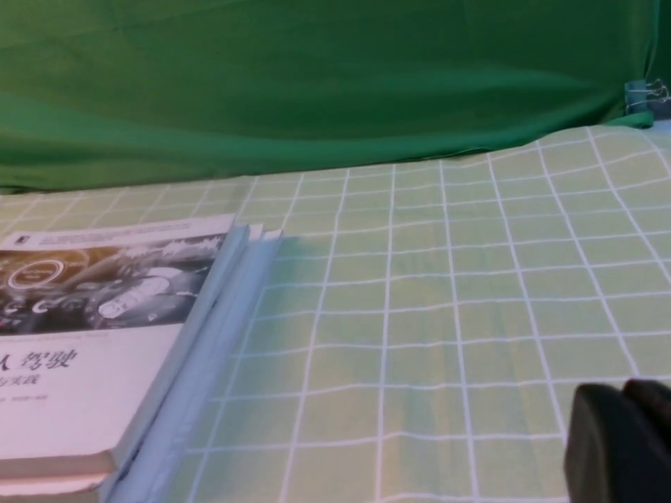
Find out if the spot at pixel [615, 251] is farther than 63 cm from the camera Nope
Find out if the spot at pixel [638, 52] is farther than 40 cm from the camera Yep
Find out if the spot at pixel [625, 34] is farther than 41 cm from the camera Yep
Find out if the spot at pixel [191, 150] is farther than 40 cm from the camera Yep
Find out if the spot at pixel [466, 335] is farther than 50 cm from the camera Nope
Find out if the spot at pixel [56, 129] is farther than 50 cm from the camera Yep
